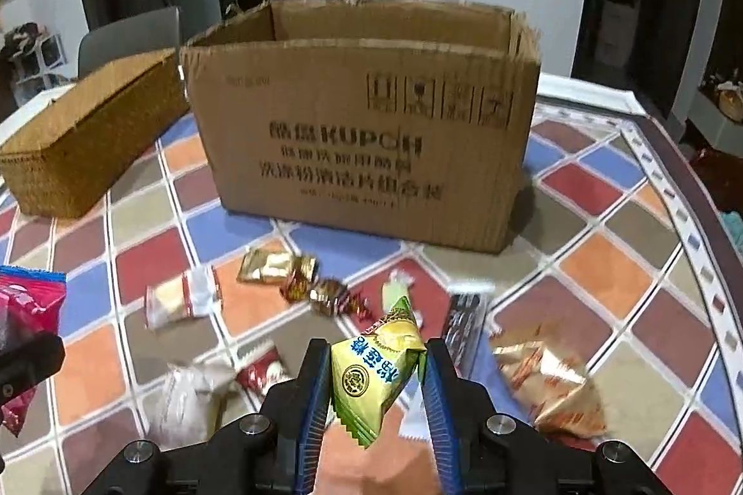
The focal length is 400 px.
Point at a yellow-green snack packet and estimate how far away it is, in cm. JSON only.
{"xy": [372, 365], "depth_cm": 10.9}
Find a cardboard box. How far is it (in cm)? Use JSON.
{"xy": [379, 117], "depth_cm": 22.4}
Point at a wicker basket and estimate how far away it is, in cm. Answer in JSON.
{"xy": [59, 163], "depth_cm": 29.6}
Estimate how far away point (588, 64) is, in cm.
272.9
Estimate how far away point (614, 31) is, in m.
2.525
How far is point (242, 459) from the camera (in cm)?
6.4
